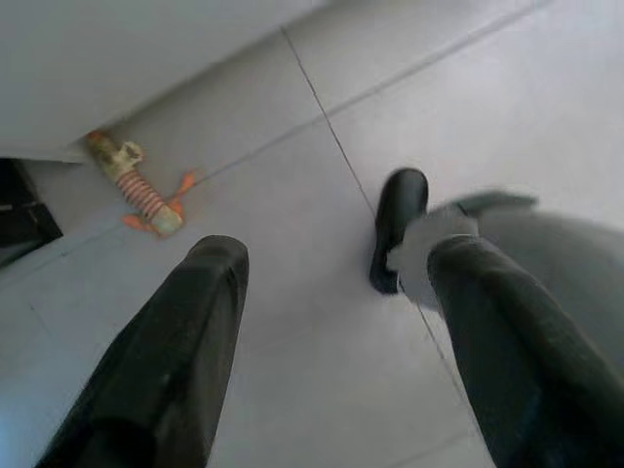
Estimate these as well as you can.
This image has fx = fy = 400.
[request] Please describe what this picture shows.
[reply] The picture shows a pale tiled floor viewed from above, with two dark gripper fingers in the foreground, a toy-like item with orange parts near a white surface, and what appears to be a person's black shoe and grey clothing.
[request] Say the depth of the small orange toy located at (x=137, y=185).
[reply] The distance between the camera and the small orange toy located at (x=137, y=185) comes out to 58.3 centimetres.
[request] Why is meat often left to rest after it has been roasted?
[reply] Resting helps the meat retain its juices when it is carved.
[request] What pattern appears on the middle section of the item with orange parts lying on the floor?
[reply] Stripes across its body.
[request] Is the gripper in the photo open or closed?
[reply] It is open.
